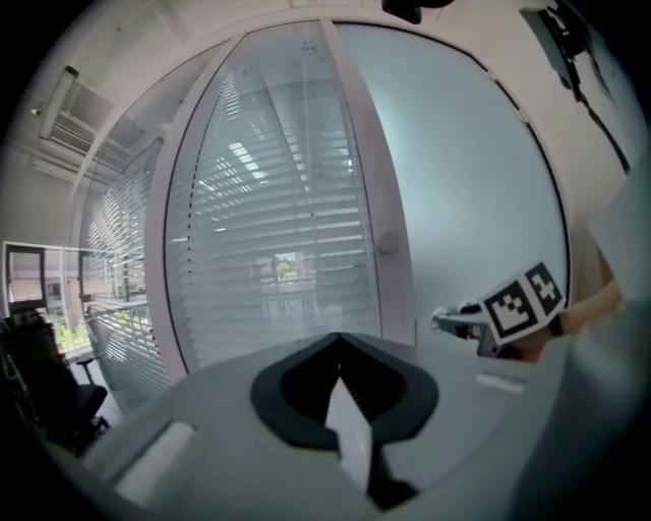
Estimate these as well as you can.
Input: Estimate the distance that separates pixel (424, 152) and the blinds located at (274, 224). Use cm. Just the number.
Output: 30.2
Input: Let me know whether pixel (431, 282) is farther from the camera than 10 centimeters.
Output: Yes
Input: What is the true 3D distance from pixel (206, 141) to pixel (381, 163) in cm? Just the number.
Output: 35.8
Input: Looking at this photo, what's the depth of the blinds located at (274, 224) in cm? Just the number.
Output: 21.5
